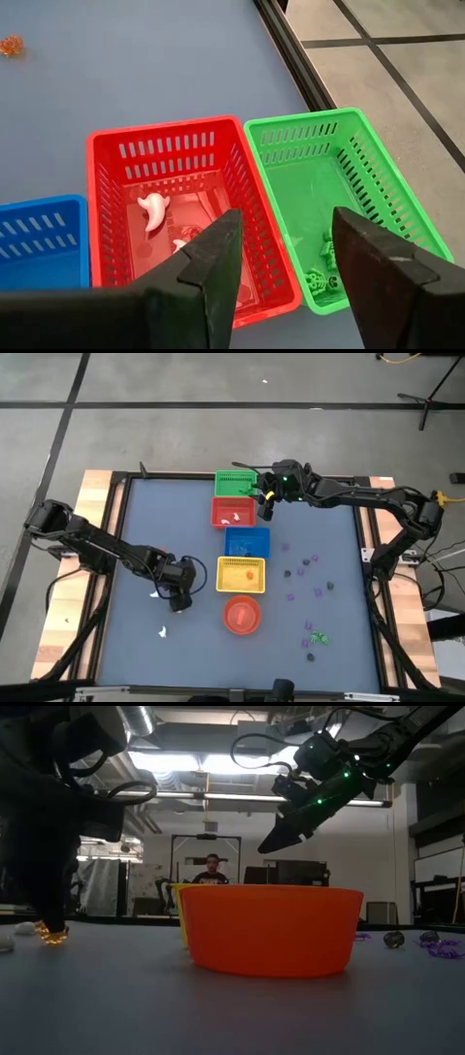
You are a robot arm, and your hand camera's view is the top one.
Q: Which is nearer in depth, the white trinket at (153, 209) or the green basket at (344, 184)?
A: the white trinket
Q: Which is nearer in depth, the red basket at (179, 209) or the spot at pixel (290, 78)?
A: the red basket at (179, 209)
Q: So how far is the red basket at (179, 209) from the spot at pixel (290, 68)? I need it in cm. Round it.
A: ~23 cm
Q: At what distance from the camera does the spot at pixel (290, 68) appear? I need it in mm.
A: ~385 mm
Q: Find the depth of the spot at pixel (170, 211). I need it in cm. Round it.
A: ~27 cm
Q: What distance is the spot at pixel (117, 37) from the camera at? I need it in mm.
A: ~390 mm
